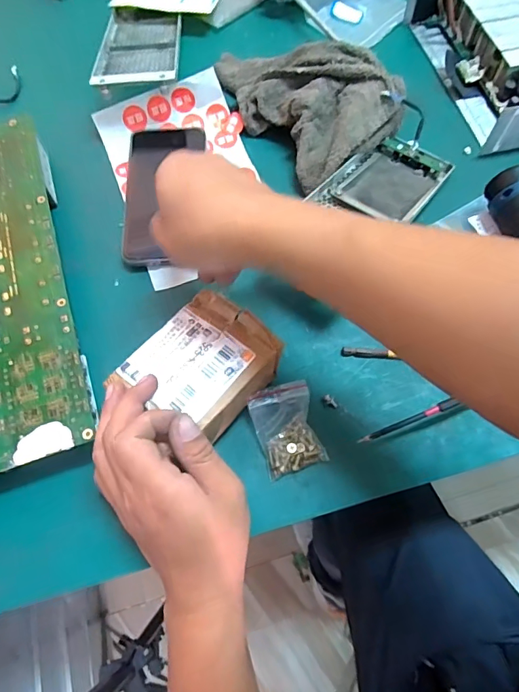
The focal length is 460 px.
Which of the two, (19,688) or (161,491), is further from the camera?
(19,688)

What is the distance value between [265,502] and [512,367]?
199mm

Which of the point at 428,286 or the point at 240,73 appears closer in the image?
the point at 428,286

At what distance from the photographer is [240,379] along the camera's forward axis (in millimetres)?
325

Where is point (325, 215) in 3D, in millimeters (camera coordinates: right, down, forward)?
(32, -64, 226)

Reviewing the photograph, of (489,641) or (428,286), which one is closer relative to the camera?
(428,286)

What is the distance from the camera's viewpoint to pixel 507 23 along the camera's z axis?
511 mm

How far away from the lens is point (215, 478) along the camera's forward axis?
28.4 cm

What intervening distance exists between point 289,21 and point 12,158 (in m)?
0.39

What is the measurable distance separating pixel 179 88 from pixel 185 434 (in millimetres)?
376

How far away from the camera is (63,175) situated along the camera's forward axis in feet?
1.55

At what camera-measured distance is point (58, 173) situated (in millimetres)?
475

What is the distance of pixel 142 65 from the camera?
1.609 feet

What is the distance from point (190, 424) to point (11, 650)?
618 mm

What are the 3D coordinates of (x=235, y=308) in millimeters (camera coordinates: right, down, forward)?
(-18, -29, 348)

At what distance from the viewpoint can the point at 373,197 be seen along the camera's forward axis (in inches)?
16.41

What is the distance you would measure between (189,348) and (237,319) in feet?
0.14

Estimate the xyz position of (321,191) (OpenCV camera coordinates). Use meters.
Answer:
(0.056, -0.141, 0.419)

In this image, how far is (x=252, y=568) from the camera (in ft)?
3.31

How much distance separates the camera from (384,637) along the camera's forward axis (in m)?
0.47

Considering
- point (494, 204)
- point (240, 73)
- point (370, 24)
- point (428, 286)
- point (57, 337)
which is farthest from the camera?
point (370, 24)

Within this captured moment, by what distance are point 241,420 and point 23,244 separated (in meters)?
0.24

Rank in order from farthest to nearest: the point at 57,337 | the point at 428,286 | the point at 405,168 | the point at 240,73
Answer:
the point at 240,73
the point at 405,168
the point at 57,337
the point at 428,286
